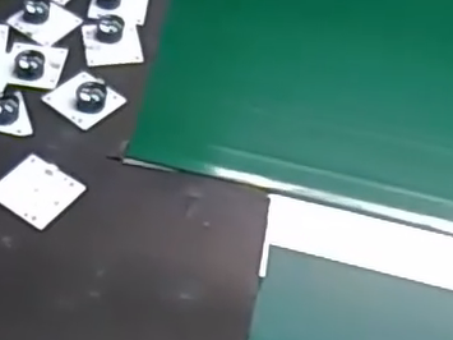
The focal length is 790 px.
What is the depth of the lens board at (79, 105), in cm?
59.4
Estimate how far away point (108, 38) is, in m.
0.64
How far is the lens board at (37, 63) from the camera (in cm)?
62.0
